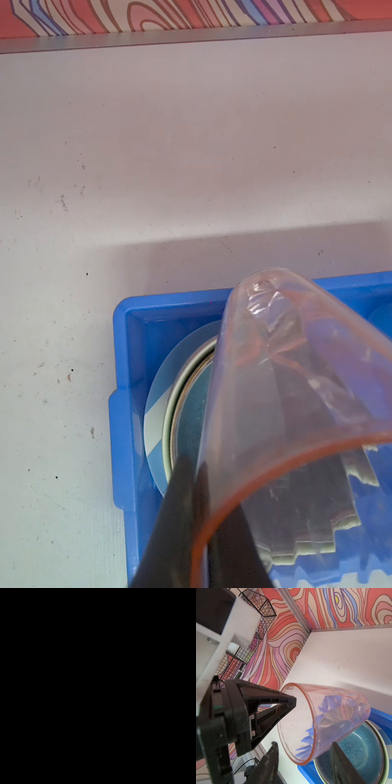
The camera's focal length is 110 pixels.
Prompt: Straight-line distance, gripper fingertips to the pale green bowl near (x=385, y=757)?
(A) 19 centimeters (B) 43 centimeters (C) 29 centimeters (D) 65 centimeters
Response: A

